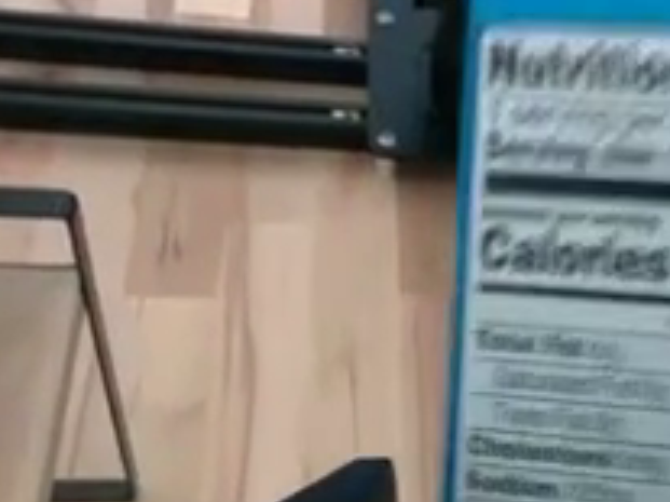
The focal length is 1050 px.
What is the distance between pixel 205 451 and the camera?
0.480 metres

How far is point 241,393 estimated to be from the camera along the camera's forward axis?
50.1 centimetres

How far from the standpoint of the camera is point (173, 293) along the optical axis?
538 millimetres

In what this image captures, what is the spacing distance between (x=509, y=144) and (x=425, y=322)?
1.418 feet

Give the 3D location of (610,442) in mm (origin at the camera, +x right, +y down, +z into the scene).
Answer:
(27, 18, 98)

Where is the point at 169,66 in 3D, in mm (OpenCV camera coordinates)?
(-87, -102, 631)

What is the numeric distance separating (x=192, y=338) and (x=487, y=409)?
0.426m

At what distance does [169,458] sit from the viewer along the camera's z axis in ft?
1.567

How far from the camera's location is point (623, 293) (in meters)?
0.099

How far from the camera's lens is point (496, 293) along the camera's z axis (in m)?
0.103

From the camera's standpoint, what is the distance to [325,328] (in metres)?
0.528

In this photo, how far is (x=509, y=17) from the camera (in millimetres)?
104

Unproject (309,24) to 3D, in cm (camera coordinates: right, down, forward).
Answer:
(-1.2, -13.9, 67.6)

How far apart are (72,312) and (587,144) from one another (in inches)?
10.37

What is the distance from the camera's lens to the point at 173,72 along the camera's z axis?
63.1 centimetres

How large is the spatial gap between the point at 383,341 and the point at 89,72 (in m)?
0.235
